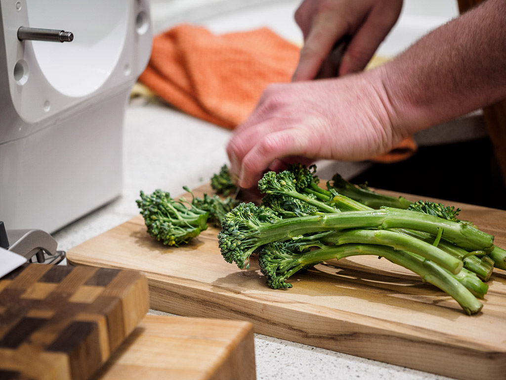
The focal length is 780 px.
depth at the broccolini floret located at [274, 227] ... 54.6 cm
the broccolini floret located at [274, 227] longest dimension ... 18.4 cm
the metal screw knob aperture needed ... 0.8 cm
